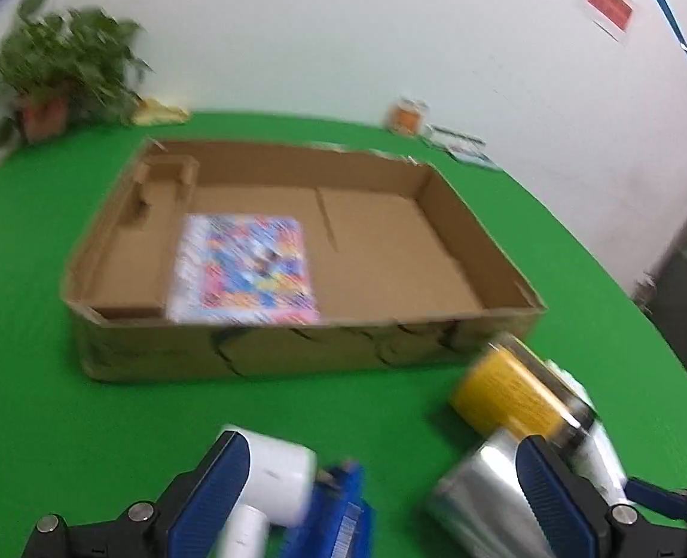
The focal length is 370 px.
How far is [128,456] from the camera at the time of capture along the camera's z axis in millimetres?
217

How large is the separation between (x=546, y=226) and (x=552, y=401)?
62.6 centimetres

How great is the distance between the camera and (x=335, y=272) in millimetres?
422

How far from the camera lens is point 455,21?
0.837m

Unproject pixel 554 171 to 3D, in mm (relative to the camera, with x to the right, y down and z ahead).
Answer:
(801, -449, 1229)

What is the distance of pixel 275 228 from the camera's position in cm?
40.0

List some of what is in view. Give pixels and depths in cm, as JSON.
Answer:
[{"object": "colourful flat box", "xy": [244, 271], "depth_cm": 33.5}]

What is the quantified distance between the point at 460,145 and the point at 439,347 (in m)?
0.850

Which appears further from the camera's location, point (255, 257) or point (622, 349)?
point (622, 349)

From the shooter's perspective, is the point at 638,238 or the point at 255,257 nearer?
the point at 255,257

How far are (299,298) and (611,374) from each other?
42.8cm

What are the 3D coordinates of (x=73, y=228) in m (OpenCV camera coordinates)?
(-0.375, -0.084, 0.408)

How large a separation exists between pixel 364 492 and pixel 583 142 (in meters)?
1.475

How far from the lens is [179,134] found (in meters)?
0.723

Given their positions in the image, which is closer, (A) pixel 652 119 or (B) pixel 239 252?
(B) pixel 239 252

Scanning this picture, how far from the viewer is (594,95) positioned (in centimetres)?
101.9

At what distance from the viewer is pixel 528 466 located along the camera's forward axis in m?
0.089

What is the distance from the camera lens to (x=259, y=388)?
0.955ft
